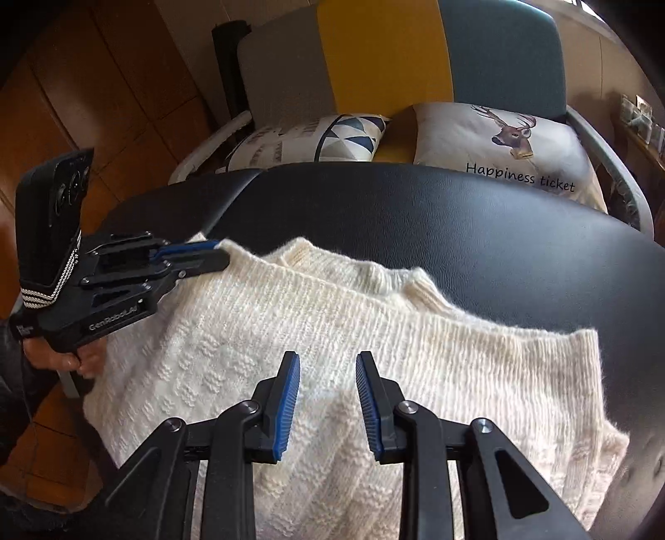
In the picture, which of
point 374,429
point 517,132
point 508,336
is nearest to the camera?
point 374,429

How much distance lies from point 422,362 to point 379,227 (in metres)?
0.136

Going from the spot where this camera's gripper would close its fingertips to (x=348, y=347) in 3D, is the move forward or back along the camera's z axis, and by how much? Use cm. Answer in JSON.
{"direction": "forward", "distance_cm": 3.2}

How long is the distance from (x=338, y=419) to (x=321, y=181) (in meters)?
0.265

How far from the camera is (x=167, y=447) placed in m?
0.055

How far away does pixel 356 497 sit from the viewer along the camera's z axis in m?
0.103

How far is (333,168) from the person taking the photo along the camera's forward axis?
31.0 cm

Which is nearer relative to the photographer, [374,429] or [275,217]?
[374,429]

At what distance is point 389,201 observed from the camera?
25.1cm

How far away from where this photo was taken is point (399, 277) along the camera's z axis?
0.188m

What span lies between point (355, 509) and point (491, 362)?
0.120 m

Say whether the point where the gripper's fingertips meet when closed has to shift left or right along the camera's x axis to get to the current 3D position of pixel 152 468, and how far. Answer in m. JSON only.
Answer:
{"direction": "left", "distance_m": 0.053}

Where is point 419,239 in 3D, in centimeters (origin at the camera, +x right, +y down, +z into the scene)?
(8.0, -4.5, 21.7)

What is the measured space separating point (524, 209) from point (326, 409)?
0.880 feet

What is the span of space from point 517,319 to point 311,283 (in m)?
0.161

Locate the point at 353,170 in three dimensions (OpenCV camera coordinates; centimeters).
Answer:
(3.0, -14.8, 29.7)

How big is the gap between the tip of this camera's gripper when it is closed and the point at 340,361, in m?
0.029

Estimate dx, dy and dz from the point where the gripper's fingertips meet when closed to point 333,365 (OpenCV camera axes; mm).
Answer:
(2, 11, 26)

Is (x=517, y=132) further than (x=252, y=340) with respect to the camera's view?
Yes

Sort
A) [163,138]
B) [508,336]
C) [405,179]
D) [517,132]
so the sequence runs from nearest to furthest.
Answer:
[508,336] → [405,179] → [517,132] → [163,138]

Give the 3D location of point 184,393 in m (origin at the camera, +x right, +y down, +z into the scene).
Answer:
(-0.106, 0.077, 0.157)

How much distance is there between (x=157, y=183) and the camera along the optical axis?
0.934m

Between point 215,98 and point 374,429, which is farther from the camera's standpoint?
point 215,98

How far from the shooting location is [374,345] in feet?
0.523

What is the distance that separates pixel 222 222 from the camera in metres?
0.305

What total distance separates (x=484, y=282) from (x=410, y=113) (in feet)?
2.187

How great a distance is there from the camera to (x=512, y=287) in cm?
17.0
